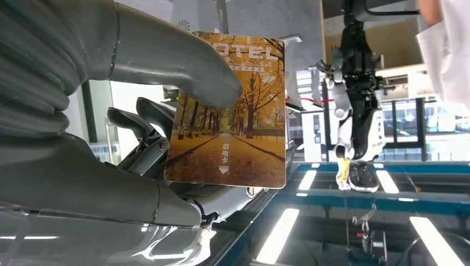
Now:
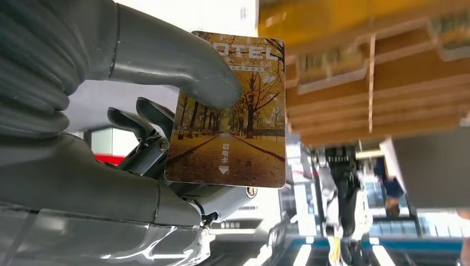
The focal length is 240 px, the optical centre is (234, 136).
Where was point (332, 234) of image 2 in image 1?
[342, 156]
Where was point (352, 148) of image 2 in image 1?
[373, 64]
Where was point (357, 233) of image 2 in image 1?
[369, 155]
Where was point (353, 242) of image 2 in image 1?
[363, 163]
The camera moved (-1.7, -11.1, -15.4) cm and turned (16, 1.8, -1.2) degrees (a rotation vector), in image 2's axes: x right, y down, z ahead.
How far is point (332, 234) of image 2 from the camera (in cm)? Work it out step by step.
In image 1: (342, 156)
Lens distortion: small
Corrected for the turn = (342, 156) rotated by (-16, -1.8, 1.2) degrees = (339, 229)
Disparity in x = 339 - 332 = 7 px, too small to triangulate
Depth ≈ 184.6 cm
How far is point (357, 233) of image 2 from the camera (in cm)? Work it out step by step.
In image 1: (369, 155)
Lens distortion: small
Corrected for the turn = (369, 155) rotated by (-16, -1.8, 1.2) degrees = (366, 228)
Disparity in x = 366 - 357 = 9 px, too small to triangulate
Depth ≈ 190.4 cm
